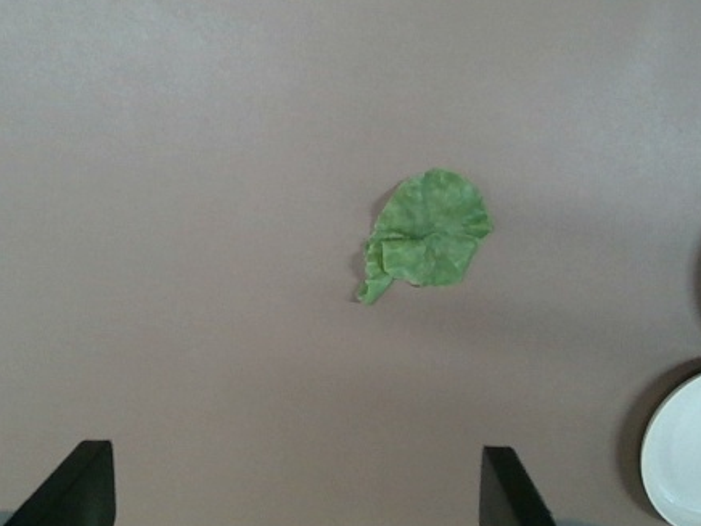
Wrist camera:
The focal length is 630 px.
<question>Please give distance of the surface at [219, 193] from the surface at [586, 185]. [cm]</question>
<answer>35.0 cm</answer>
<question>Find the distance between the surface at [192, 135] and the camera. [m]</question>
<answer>0.568 m</answer>
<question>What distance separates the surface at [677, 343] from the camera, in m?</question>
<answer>0.642 m</answer>
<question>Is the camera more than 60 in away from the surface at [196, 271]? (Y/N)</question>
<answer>N</answer>
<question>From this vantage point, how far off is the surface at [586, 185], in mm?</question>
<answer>601 mm</answer>
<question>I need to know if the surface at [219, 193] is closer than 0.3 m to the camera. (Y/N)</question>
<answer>N</answer>
